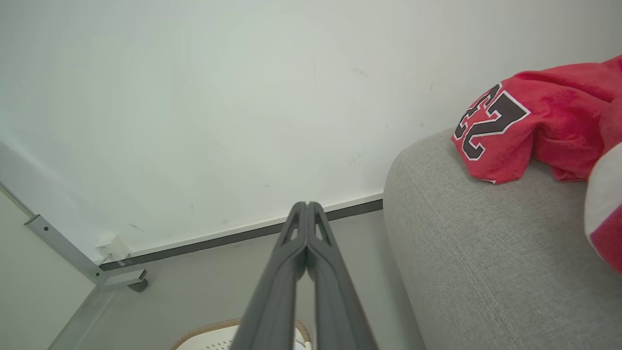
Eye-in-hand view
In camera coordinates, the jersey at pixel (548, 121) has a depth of 21.0 cm.
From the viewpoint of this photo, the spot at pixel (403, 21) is 50.5 cm away.
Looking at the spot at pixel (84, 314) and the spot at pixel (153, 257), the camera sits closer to the spot at pixel (84, 314).
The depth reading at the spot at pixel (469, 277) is 22.2 cm.
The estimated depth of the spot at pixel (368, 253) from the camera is 67.6 cm.
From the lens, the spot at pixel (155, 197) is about 79.0 cm away.
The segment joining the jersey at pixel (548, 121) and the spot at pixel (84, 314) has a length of 120.8 cm.
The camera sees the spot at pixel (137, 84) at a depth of 59.3 cm.
